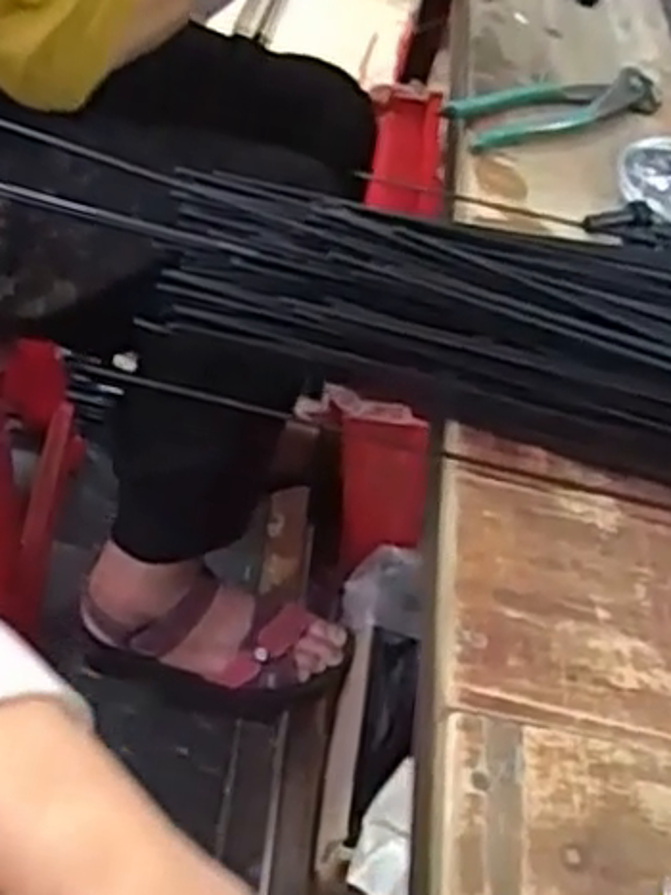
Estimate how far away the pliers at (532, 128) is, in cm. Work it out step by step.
Edge pixels: (452, 123), (656, 83)
Real size across the view ≈ 12.8 cm
Size in the image = sqrt((656 - 452)^2 + (123 - 83)^2) = 208 px
Focal length ≈ 1190 px
Distance from the camera = focal length * real size / size in the image = 1190 * 12.8 / 208 = 73.2 cm
